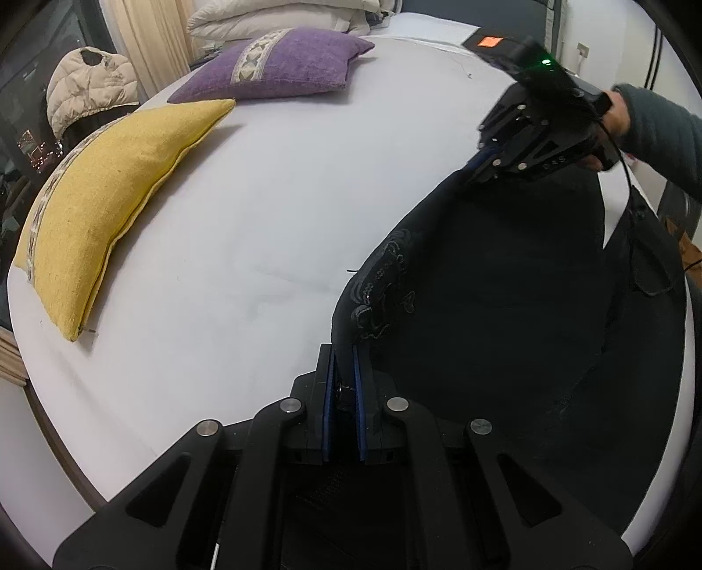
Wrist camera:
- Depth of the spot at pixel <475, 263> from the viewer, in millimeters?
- 213 millimeters
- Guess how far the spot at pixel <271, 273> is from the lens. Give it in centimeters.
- 28.1 centimeters
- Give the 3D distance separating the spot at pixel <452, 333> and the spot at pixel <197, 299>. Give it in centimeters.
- 25.5 centimeters
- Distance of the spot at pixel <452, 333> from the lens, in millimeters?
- 193 millimeters
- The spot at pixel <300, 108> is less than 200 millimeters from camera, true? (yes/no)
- No
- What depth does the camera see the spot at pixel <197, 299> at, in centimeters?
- 26.5 centimeters
